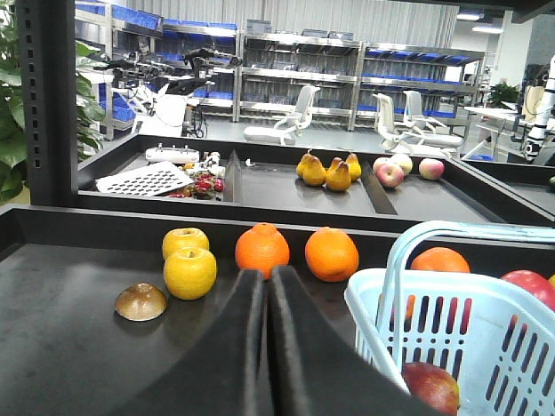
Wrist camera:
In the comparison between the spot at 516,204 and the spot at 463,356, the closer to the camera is the spot at 463,356.
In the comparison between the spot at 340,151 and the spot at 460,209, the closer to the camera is the spot at 460,209.
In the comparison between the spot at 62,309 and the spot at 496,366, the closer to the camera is the spot at 496,366.
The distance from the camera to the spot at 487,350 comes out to twenty inches.
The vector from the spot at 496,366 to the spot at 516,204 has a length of thirty inches.
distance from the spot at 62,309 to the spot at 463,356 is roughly twenty-one inches
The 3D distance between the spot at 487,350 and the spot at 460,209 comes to thirty-two inches.
